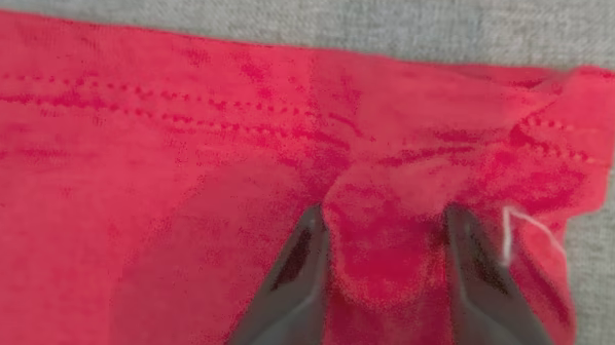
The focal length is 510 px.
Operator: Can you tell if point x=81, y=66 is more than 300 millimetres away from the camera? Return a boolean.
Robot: False
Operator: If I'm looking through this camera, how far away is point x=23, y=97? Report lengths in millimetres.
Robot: About 132 millimetres.
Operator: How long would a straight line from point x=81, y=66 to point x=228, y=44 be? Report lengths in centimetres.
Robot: Roughly 3.8 centimetres in a straight line.
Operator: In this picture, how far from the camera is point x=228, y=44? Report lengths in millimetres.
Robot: That's 126 millimetres.
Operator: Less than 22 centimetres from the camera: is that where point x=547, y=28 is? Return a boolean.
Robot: True
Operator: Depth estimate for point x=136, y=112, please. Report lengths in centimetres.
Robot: Point x=136, y=112 sits about 13.0 centimetres away.
